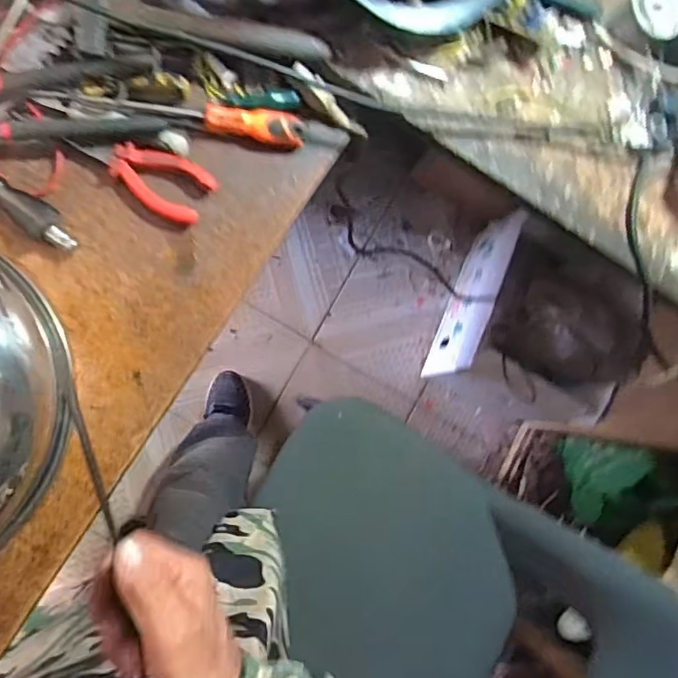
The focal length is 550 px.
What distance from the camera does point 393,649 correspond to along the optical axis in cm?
117.6

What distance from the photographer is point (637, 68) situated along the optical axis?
1.935 ft

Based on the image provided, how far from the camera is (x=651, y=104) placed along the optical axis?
580 mm

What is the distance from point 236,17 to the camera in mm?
483

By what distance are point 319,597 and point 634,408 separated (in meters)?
0.807

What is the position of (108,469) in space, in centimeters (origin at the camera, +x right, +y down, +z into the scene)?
(-19.4, 11.0, 46.2)

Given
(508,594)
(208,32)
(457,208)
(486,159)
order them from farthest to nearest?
(457,208), (508,594), (486,159), (208,32)

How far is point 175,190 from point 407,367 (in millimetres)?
961

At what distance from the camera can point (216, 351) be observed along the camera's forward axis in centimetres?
128.2

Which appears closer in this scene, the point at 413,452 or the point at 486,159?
the point at 486,159

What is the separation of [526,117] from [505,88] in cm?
3.6

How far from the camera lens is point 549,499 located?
1.366m

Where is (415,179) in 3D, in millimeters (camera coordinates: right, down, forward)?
(203, -423, 1460)

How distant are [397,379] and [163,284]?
0.937 m

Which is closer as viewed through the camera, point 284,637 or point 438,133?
point 438,133

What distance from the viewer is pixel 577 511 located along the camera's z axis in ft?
3.996

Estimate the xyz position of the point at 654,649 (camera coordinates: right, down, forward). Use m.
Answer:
(0.399, 0.393, 0.696)

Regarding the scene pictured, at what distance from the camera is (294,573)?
1.306 m

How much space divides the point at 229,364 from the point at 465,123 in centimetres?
88.0

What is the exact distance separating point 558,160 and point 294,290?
853mm

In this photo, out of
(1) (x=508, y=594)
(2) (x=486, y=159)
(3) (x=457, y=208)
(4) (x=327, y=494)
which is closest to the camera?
(2) (x=486, y=159)

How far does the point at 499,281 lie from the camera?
1.170 m

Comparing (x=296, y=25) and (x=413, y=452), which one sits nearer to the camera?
(x=296, y=25)
